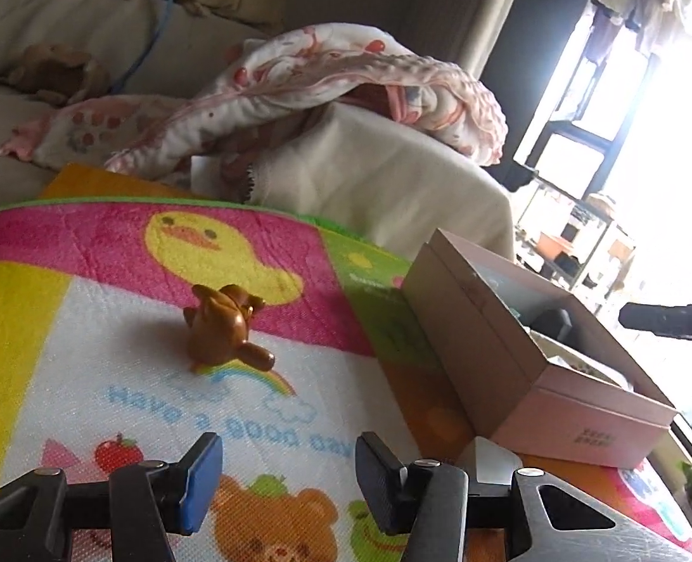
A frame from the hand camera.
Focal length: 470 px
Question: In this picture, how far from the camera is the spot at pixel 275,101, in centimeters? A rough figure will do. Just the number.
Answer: 48

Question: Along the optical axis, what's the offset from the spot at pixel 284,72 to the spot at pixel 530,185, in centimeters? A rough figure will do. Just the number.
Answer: 211

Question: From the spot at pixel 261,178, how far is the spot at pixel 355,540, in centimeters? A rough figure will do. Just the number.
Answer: 35

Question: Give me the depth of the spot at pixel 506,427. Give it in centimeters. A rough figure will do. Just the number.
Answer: 26

